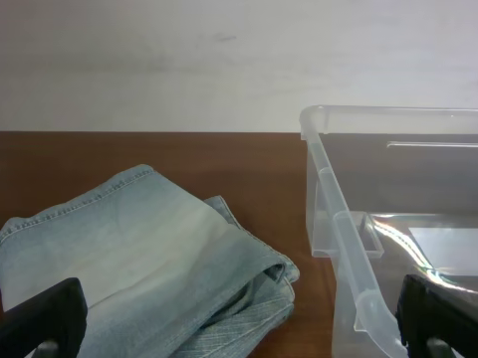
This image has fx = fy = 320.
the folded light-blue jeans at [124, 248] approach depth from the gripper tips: 18 centimetres
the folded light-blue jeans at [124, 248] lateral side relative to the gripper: left
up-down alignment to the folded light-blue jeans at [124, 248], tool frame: down by 12 centimetres
